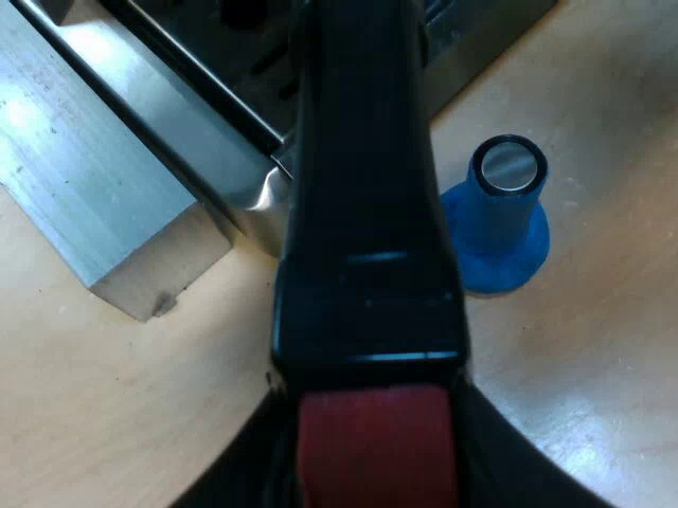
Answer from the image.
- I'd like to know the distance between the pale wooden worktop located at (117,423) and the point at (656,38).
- 29.8 centimetres
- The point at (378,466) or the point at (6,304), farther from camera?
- the point at (6,304)
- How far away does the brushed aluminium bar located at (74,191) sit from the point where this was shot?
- 24.6 centimetres
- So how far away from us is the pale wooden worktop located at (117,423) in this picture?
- 26.8 centimetres
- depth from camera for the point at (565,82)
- 30.1 centimetres
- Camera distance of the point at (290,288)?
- 8.3 centimetres
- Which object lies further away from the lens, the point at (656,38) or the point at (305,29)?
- the point at (656,38)
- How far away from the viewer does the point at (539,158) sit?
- 21.3 centimetres
